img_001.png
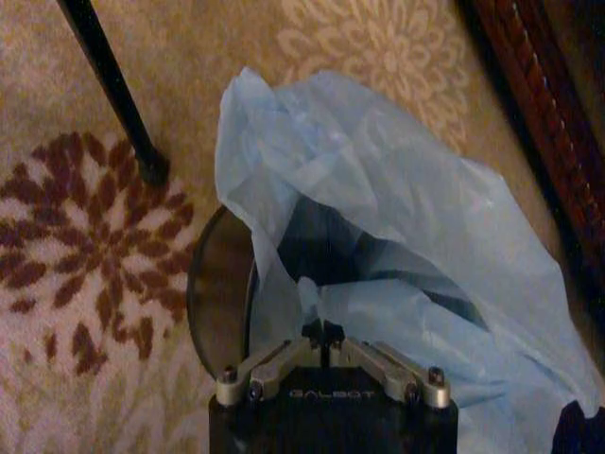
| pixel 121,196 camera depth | 0.373 meters |
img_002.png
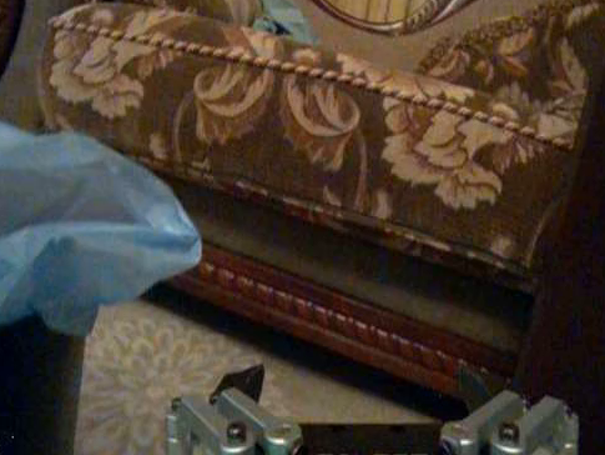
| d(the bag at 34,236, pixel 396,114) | 0.523 meters |
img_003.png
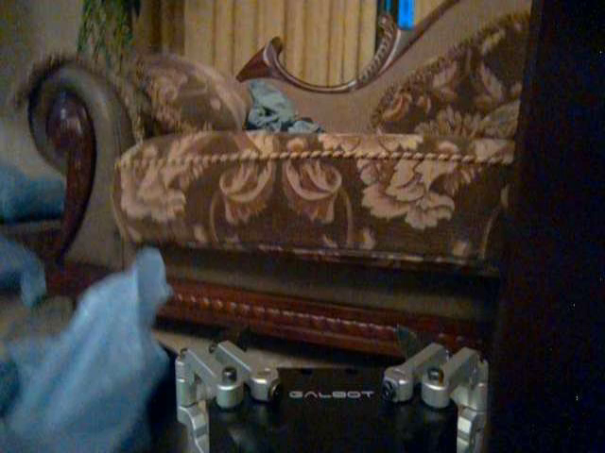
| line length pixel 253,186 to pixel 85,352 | 0.446 meters |
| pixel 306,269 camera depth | 0.786 meters |
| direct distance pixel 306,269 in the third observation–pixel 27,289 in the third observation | 1.038 meters |
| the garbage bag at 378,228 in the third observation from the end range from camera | 0.185 meters |
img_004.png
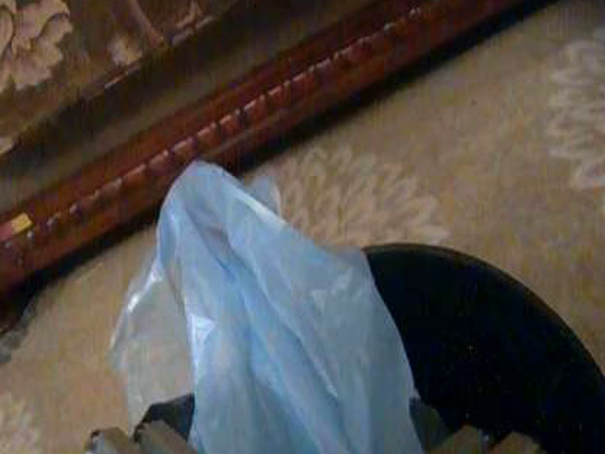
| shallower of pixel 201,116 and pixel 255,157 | pixel 201,116 |
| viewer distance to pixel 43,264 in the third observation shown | 1.181 meters |
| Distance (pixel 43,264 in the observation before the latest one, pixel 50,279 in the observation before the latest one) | 0.329 meters |
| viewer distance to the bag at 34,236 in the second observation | 0.216 meters |
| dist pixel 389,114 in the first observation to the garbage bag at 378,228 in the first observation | 0.054 meters |
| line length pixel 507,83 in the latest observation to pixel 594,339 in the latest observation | 0.378 meters |
